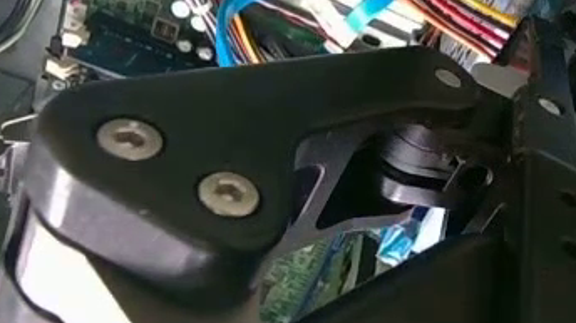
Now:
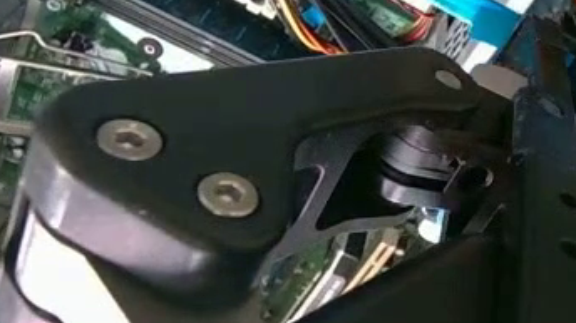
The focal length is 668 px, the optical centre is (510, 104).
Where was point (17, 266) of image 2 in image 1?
on the gripper
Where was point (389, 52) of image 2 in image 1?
on the gripper
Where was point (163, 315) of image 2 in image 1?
on the gripper
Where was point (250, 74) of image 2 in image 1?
on the gripper
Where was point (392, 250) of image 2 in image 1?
hidden
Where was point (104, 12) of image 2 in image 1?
hidden
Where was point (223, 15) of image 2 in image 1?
hidden
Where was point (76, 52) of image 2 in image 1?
hidden
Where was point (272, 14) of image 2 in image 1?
hidden
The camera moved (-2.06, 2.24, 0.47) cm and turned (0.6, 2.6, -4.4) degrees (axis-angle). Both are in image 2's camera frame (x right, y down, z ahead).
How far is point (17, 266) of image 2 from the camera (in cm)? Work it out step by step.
Same point in image 1: it moves with the camera, so can't triangulate
Depth by eye ≈ 7.2 cm
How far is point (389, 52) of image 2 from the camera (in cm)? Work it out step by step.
Same point in image 1: it moves with the camera, so can't triangulate
Depth by eye ≈ 11.0 cm
